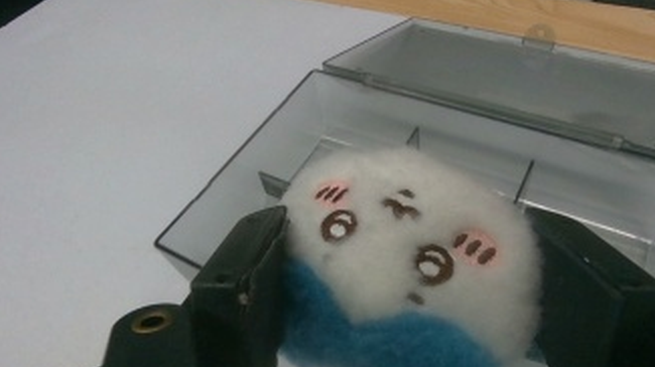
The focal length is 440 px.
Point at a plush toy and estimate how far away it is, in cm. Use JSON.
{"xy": [412, 269], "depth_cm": 7.2}
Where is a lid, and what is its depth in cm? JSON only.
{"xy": [613, 101], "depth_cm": 25.5}
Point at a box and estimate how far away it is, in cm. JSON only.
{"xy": [593, 156], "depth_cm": 18.9}
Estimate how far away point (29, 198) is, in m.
0.264
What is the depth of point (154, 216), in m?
0.244
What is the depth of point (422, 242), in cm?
7.4
